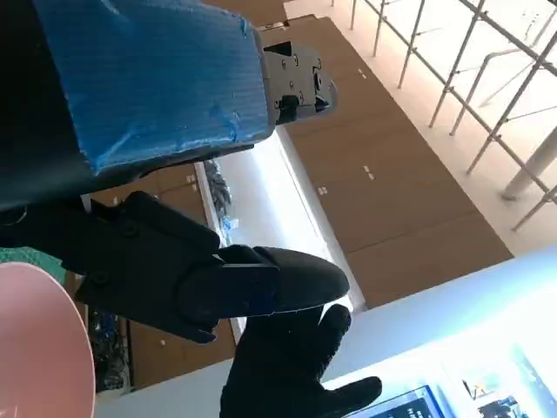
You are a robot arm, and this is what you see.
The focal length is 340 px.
Please tell me the depth of pixel 398,288 as seen from the camera.
a. 1.69 meters
b. 0.80 meters
a.
How far from the camera would you say pixel 423,287 is?
a. 1.67 meters
b. 0.43 meters
c. 0.22 meters
d. 0.85 meters
a.
what is distance between pixel 285,168 and pixel 464,308
a. 0.75 meters
b. 0.22 meters
c. 0.40 meters
d. 1.40 meters
d.
From where the camera is, is pixel 285,168 the more distant one compared to pixel 181,366?
a. No
b. Yes
b.
Can you tell if pixel 464,308 is closer to the camera than pixel 310,226?
a. Yes
b. No
a.
For this image, determine the depth of pixel 310,26.
a. 2.92 meters
b. 4.83 meters
c. 1.76 meters
d. 8.01 meters
a.
